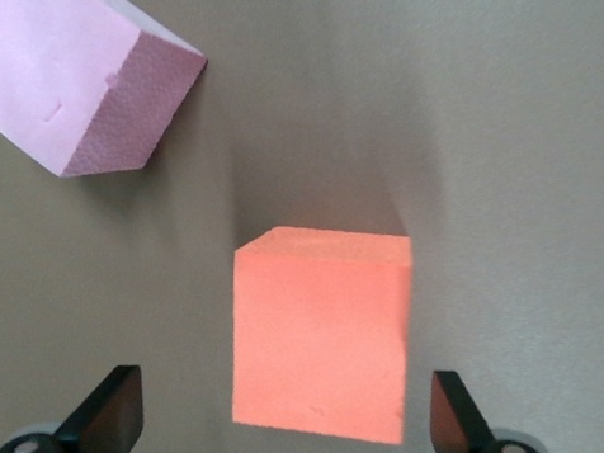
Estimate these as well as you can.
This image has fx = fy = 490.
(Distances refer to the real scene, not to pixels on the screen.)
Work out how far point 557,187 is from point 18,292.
About 25.9 cm.
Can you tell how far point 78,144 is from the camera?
About 16.8 cm.
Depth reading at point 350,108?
About 20.7 cm.
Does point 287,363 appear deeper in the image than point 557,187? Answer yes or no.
No.
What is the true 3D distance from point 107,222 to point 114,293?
About 3.5 cm.
